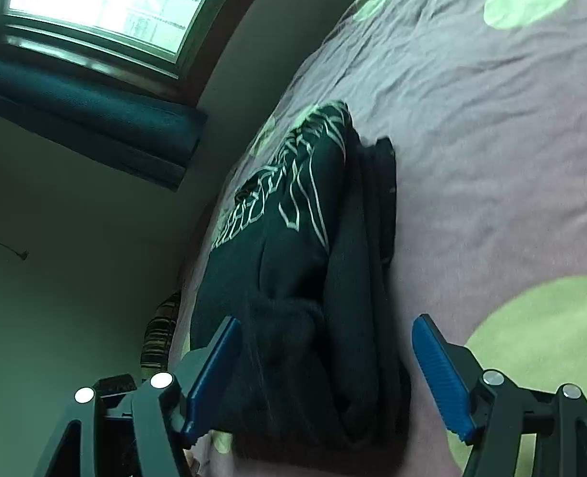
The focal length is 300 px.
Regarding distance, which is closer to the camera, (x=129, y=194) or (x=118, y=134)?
(x=118, y=134)

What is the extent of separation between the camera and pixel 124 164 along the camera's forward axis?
0.797 meters

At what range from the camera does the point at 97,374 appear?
99.5cm

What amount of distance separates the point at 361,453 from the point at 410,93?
0.298m

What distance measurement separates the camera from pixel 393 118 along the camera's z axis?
0.254 meters

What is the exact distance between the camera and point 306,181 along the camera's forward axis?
0.641ft

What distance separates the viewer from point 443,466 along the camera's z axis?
0.319ft

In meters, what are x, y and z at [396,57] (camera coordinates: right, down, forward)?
(0.113, -0.211, 0.281)

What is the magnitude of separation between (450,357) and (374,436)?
0.090 metres

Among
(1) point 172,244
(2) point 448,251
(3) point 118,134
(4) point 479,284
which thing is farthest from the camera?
(1) point 172,244

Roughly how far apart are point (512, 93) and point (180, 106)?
36.45 inches

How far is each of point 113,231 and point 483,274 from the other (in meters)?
1.619

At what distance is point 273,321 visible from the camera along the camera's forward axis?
6.28 inches

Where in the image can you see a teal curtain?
(70, 124)

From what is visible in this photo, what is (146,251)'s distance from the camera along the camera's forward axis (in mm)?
1427

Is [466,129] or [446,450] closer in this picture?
[446,450]

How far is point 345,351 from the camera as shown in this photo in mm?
142

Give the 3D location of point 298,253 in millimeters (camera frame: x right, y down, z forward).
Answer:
(3, 9, 176)
